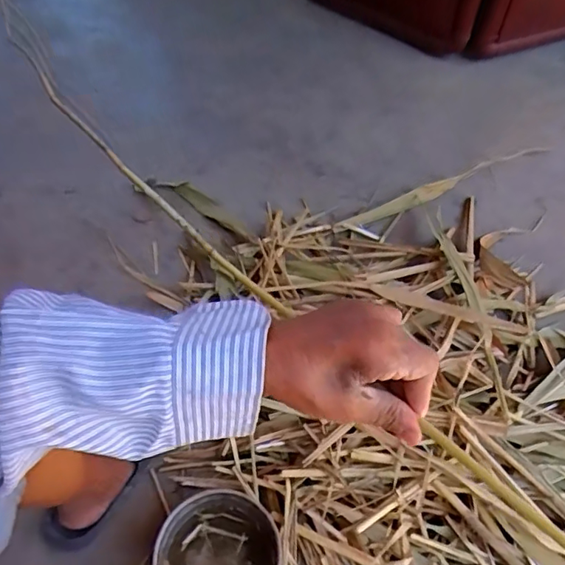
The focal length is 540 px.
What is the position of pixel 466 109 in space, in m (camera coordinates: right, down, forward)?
(0.432, -0.405, 1.267)

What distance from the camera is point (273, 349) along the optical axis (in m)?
0.338

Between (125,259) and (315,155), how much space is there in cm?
49.9

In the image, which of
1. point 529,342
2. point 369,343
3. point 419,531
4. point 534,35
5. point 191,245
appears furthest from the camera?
point 534,35

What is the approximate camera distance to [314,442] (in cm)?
77.3

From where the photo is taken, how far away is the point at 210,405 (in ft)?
1.125

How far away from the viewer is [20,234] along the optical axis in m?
1.103

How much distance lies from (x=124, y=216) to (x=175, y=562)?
0.645 m

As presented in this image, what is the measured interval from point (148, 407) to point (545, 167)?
1096 millimetres

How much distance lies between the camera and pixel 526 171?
1.161m

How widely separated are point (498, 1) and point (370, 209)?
2.051 ft

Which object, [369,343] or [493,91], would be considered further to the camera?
[493,91]

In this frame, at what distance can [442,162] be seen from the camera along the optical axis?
1.264 meters

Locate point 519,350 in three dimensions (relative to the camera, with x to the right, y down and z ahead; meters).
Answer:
(0.408, 0.117, 0.916)

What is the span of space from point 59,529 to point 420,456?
0.506 meters

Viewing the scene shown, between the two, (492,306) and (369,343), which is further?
(492,306)

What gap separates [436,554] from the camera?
70.8 centimetres

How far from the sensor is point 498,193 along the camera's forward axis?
114.7cm

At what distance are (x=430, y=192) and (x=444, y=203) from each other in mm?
39

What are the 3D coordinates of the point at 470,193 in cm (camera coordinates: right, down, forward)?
(40.1, -19.0, 114.3)

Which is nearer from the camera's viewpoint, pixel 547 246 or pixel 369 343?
pixel 369 343

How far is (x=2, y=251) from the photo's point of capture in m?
1.118

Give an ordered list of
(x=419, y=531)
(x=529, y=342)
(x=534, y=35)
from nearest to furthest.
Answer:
(x=419, y=531) → (x=529, y=342) → (x=534, y=35)
